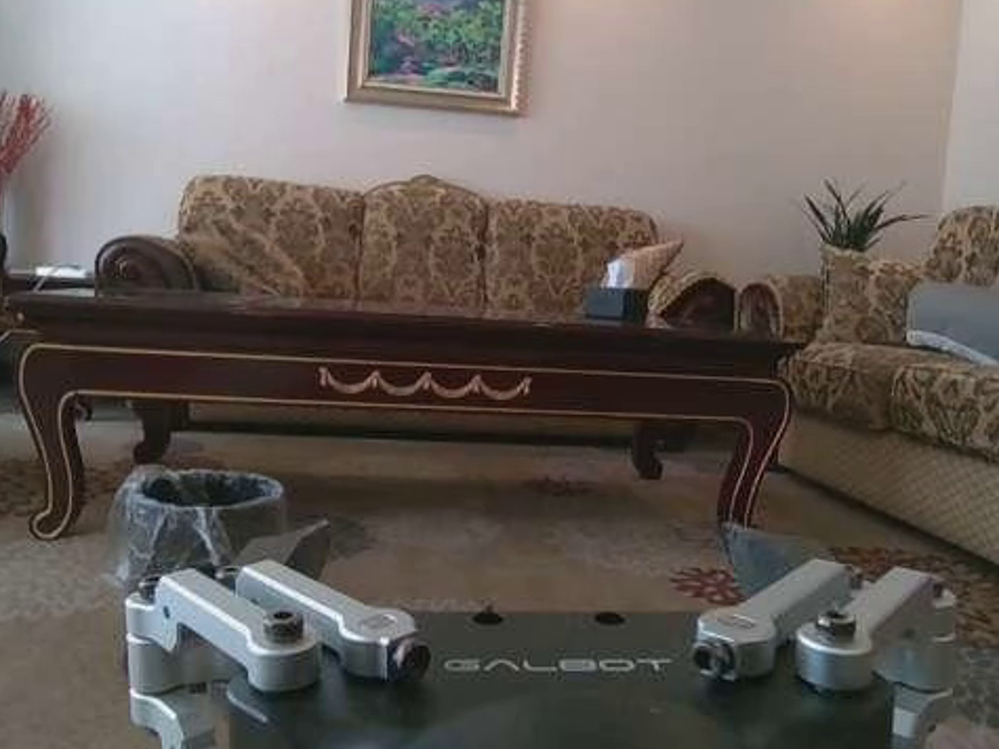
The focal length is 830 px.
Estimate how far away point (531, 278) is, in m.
3.506
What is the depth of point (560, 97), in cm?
381.3
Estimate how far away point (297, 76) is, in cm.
366.0
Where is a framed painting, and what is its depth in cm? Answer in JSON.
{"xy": [440, 28], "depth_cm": 370.7}
